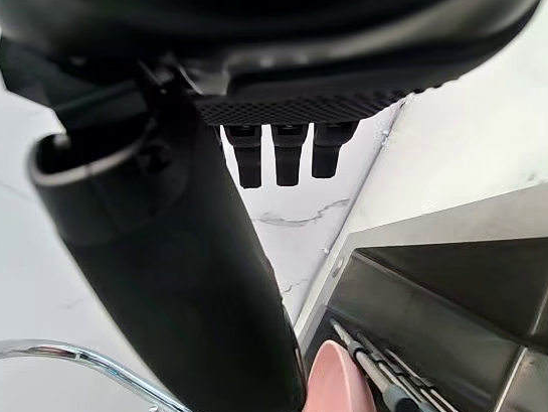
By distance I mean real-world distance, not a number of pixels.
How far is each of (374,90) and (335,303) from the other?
0.295 meters

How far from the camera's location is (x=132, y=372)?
0.417 metres

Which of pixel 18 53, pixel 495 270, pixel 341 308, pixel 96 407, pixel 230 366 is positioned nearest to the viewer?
pixel 18 53

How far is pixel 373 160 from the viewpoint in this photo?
1.731 ft

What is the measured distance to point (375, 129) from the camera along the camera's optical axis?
534mm

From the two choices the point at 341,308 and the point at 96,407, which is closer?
the point at 341,308

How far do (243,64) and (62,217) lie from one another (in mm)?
39

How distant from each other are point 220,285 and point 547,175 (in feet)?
0.696

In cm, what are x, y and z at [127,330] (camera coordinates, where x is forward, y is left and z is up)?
(6.2, 3.0, -2.5)

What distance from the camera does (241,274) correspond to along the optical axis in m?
0.064

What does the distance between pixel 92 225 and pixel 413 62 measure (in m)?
0.061

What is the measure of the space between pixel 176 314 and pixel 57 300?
0.540 m

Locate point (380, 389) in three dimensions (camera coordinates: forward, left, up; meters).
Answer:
(0.195, -0.067, -0.115)

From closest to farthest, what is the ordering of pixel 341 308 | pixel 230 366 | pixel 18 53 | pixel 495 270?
pixel 18 53 < pixel 230 366 < pixel 495 270 < pixel 341 308

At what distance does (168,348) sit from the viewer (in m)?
0.063

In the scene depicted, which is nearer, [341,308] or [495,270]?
[495,270]

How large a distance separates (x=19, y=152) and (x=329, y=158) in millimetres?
560

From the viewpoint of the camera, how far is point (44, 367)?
467 millimetres

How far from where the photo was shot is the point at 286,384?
0.080 meters

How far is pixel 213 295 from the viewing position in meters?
0.061

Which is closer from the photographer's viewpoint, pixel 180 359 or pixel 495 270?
pixel 180 359

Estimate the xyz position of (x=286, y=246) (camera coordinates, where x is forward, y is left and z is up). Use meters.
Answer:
(0.513, -0.019, -0.067)

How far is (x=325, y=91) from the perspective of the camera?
6.1cm
